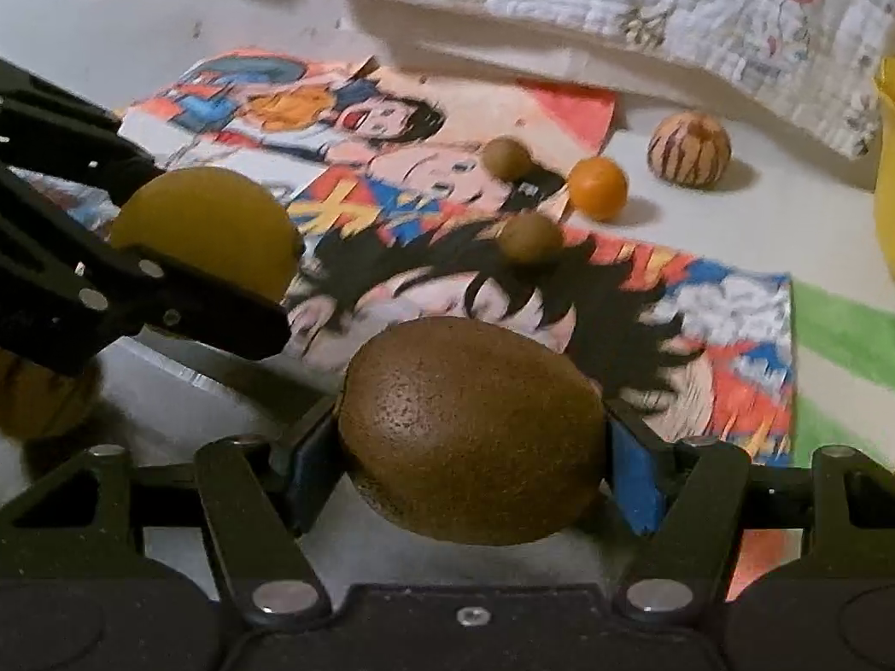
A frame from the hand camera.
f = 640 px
Operator: Would a gripper moving from the yellow-green fruit near column 212, row 219 to the brown kiwi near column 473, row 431 need to go leftward in the frame?
Robot: no
Operator: Assuming the lens faces south, is the brown kiwi east or west of the striped nut-like fruit near column 691, row 149?
Robot: east
Operator: In a top-to-bottom list of what's in the photo, would the yellow-green fruit near column 212, row 219 be placed after the brown kiwi?
Robot: no
Operator: Counting objects from the left edge of the photo, would the striped nut-like fruit near column 691, row 149 be counted before the yellow-green fruit near column 212, row 219?
Robot: no
Operator: If you cropped rows off the top of the photo one at a time, which of the brown kiwi or the yellow-green fruit near column 212, row 219 would disappear first?
Robot: the yellow-green fruit
